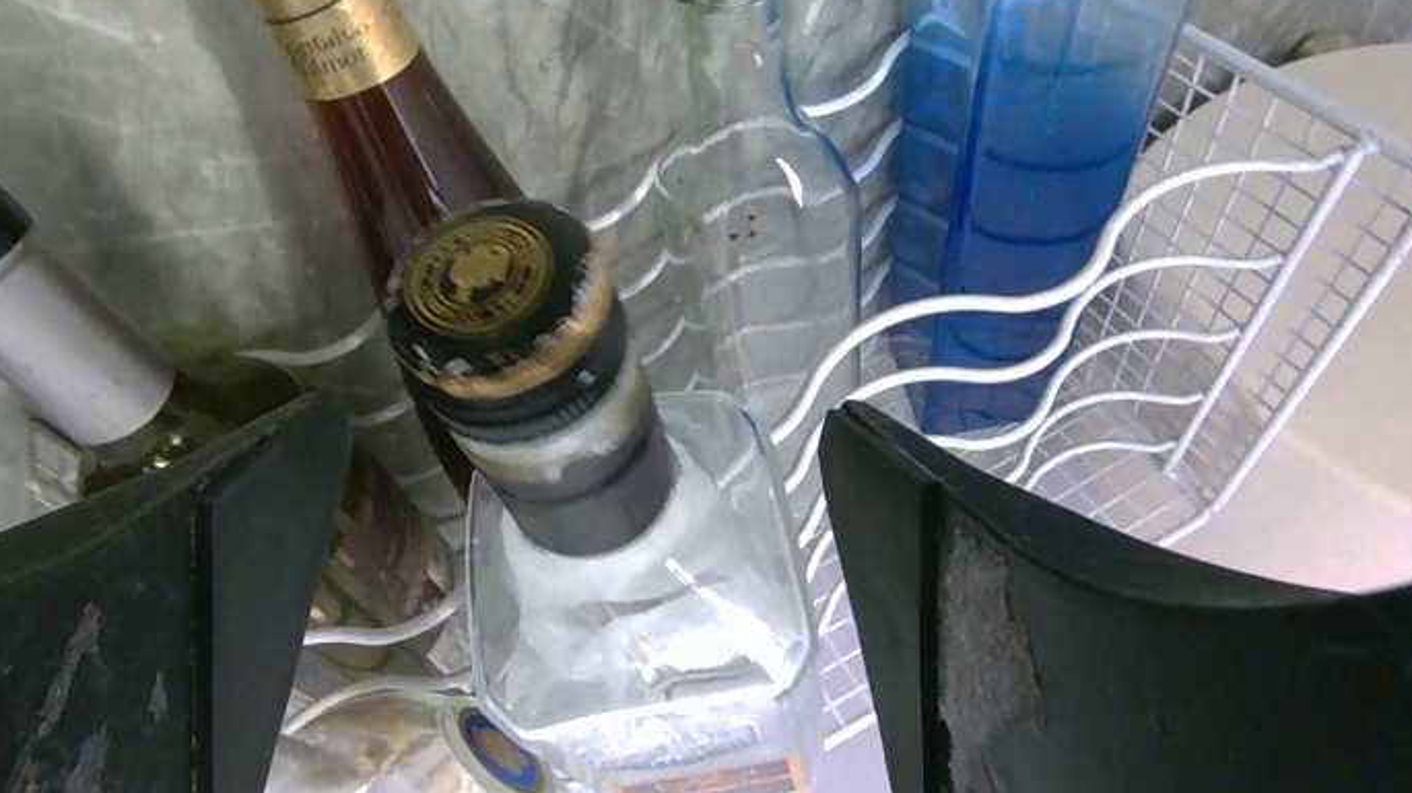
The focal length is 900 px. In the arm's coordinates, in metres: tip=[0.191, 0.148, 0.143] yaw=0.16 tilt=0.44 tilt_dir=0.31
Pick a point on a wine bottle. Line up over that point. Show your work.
Wine bottle: at (417, 163)
Where the gripper would land: (583, 410)
Offset right in the image: about -0.004 m
Offset up in the image: about -0.013 m, after correcting for the viewing angle (in raw pixels, the point is above the landing spot)
Image right, in the arm's axes = (cos(yaw), sin(yaw)) = (cos(0.16), sin(0.16)) = (0.987, 0.159)
Image up, in the arm's axes = (-sin(yaw), cos(yaw)) = (-0.159, 0.987)
Move = offset right * image right + offset up * image up = -0.004 * (0.987, 0.159) + (-0.013) * (-0.159, 0.987) = (-0.002, -0.013) m
New position = tip + move = (0.191, 0.148) + (-0.002, -0.013) = (0.189, 0.135) m
Distance to move = sqrt((-0.002)^2 + (-0.013)^2) = 0.013 m
Lined up before moving (within 0.02 m)? 0.013 < 0.02, so yes
